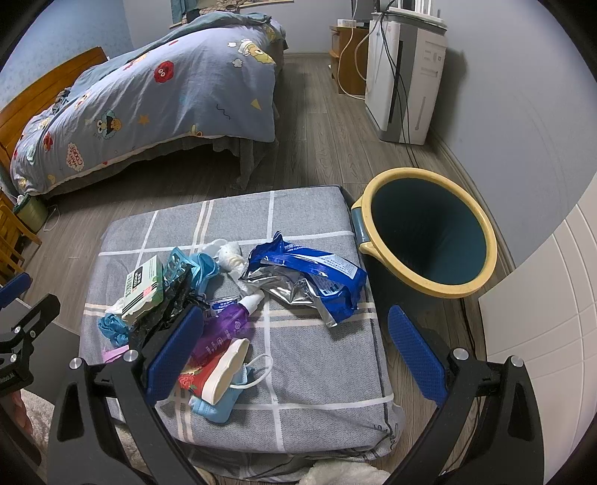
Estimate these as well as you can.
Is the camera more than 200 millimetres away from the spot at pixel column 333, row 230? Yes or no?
yes
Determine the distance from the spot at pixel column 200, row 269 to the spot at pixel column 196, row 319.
212 millimetres
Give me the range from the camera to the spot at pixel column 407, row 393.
387 millimetres
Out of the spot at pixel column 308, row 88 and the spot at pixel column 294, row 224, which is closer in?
the spot at pixel column 294, row 224
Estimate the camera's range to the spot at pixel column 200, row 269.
292 millimetres
